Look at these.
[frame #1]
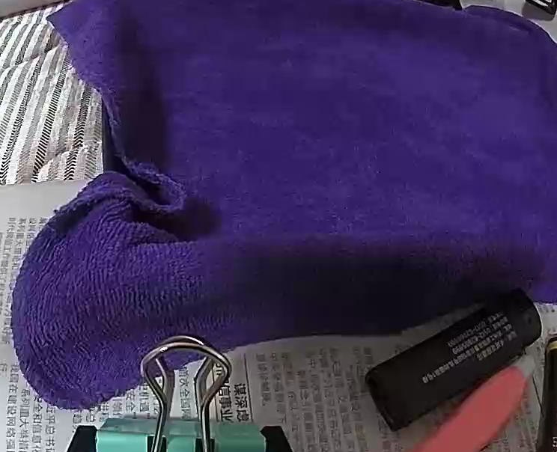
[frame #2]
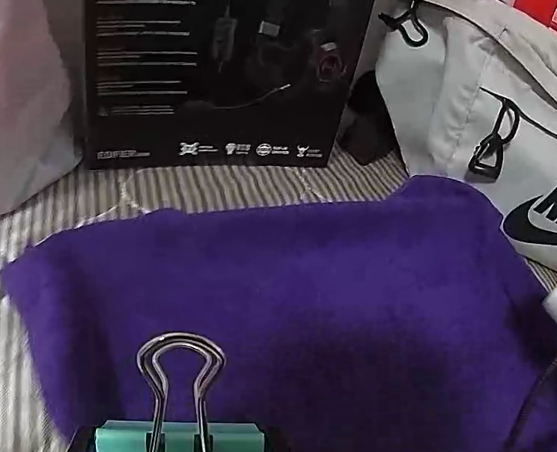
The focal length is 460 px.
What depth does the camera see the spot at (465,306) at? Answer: Close to 316 mm.
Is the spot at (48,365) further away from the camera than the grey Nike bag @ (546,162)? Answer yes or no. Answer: No.
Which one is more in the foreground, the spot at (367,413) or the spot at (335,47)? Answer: The spot at (367,413) sits closer.
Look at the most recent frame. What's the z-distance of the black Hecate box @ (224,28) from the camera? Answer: Approximately 305 mm.
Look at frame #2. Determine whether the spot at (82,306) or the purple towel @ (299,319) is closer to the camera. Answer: Going with the spot at (82,306).
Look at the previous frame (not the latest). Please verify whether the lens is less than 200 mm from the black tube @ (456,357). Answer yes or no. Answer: Yes.
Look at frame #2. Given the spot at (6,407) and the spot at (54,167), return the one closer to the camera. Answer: The spot at (6,407) is the nearer one.
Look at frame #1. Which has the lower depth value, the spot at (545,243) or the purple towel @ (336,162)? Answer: The spot at (545,243), I think.
